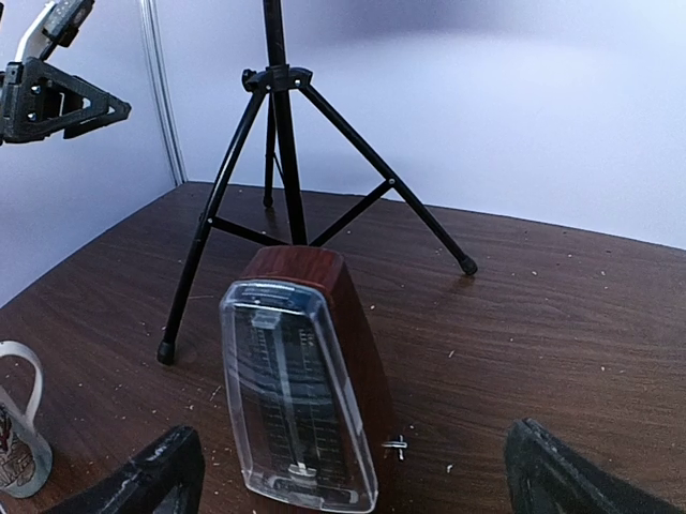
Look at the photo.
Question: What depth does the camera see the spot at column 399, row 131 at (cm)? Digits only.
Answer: 59.4

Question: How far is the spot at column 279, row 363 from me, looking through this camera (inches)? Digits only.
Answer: 5.3

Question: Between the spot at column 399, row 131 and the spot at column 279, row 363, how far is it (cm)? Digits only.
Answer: 53.7

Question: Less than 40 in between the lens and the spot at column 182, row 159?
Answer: yep

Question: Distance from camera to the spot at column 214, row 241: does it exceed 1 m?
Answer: nope

